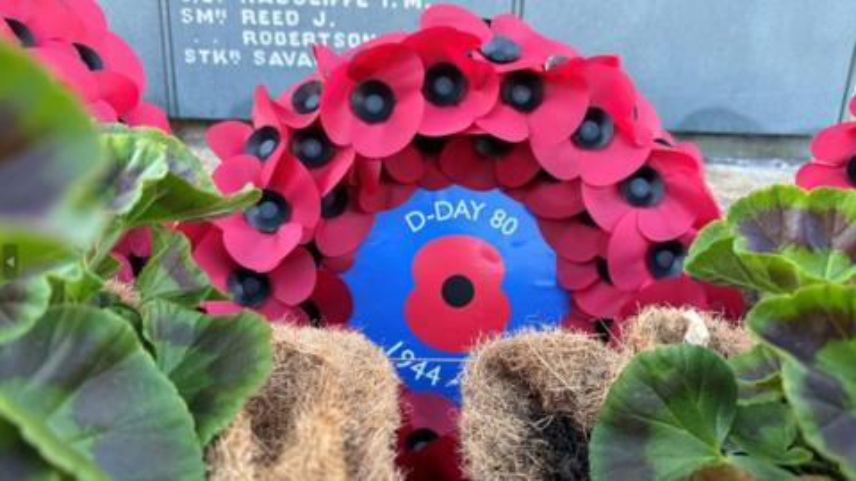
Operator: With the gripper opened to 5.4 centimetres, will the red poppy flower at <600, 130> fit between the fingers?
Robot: no
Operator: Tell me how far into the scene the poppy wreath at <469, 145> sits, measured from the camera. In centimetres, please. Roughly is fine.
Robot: 111 centimetres
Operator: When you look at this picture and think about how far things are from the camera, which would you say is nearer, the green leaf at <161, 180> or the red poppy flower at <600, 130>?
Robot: the green leaf
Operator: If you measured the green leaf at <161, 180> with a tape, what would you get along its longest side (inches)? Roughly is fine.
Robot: 3 inches
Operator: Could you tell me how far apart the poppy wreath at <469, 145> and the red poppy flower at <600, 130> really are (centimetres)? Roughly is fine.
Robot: 10 centimetres
